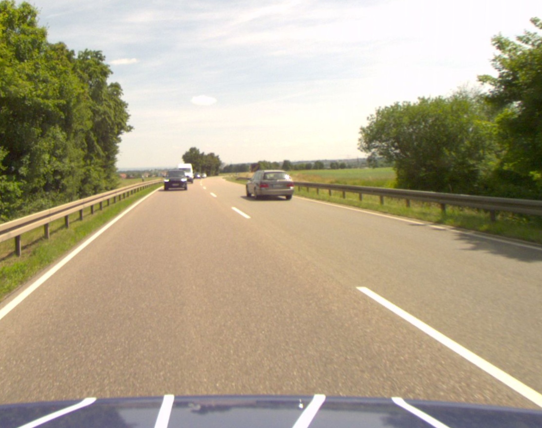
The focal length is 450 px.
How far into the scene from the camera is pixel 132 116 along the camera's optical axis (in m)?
30.1

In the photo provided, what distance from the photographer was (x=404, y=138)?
113 feet

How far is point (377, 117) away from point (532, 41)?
2636cm

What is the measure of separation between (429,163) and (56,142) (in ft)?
90.1

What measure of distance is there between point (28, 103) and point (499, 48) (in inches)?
523

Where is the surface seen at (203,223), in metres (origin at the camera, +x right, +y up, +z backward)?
(-2.20, -0.29, -13.68)

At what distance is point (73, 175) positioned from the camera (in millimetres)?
18775

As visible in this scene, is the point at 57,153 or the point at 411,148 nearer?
the point at 57,153

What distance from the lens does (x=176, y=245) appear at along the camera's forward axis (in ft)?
31.8

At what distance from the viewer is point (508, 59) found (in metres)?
13.8

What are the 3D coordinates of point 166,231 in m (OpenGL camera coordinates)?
(-2.98, -0.48, -11.98)

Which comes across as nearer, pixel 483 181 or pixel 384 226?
pixel 384 226

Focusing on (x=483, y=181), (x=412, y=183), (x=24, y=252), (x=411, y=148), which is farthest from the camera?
(x=412, y=183)

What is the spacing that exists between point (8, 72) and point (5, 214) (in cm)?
450

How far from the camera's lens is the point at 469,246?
33.4 ft

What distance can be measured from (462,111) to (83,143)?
26159 millimetres

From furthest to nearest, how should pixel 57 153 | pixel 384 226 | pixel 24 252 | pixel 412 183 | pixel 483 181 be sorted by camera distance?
pixel 412 183
pixel 483 181
pixel 57 153
pixel 384 226
pixel 24 252

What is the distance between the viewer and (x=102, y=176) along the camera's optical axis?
24960 millimetres

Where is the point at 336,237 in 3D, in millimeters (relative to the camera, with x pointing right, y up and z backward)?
(1336, -519, -11011)

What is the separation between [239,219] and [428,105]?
23627 millimetres

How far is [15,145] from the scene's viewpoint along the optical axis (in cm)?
1280

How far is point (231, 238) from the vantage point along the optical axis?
10.8 m

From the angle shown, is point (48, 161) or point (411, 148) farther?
point (411, 148)
